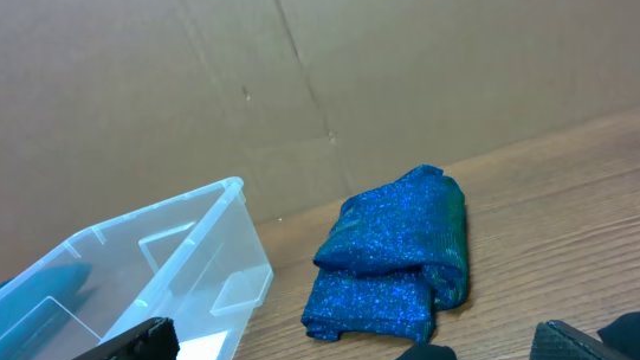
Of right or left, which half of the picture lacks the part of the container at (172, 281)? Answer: right
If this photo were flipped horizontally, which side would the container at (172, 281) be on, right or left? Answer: right
